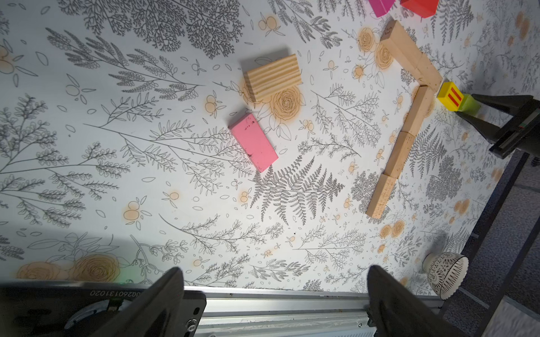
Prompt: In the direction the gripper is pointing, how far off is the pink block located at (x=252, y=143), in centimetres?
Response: 14

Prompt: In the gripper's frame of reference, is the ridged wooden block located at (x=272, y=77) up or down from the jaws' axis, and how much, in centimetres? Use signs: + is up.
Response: 8

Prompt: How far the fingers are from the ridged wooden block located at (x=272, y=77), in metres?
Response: 0.18

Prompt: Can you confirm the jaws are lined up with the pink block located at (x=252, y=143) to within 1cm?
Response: No.

